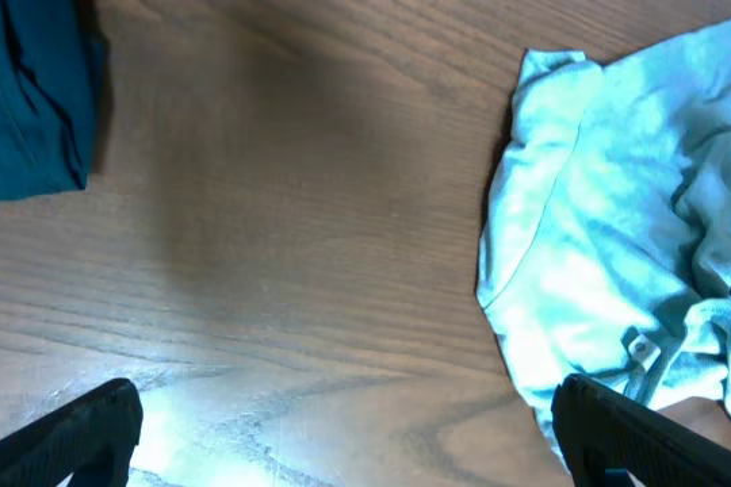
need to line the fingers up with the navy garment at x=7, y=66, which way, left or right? left
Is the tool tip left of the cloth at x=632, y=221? yes
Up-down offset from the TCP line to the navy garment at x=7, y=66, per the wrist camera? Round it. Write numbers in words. up six centimetres
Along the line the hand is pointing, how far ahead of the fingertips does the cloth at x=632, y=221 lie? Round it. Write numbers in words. twenty-four centimetres
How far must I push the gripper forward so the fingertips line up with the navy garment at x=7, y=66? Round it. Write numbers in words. twelve centimetres
